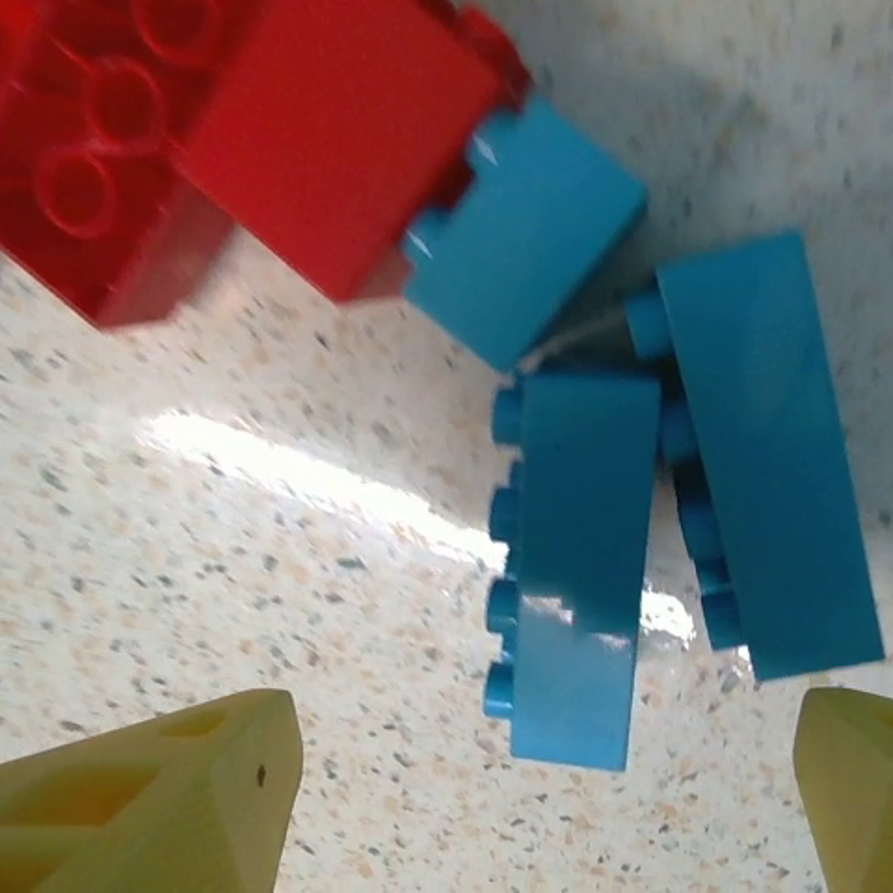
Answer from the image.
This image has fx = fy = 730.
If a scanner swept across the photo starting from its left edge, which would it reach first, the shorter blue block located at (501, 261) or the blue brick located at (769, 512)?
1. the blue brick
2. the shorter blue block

2

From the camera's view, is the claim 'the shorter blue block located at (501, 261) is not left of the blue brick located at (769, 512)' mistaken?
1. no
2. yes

2

